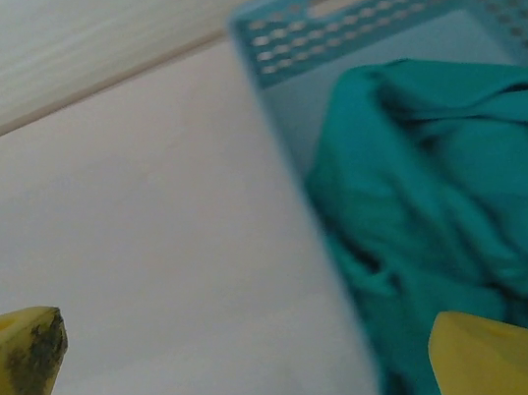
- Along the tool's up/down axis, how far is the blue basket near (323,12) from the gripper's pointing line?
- Up by 6.1 cm.
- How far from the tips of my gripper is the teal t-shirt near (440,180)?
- Around 14.0 cm.
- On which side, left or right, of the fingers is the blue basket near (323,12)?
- Right.
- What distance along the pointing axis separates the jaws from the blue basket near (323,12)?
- Around 26.8 cm.
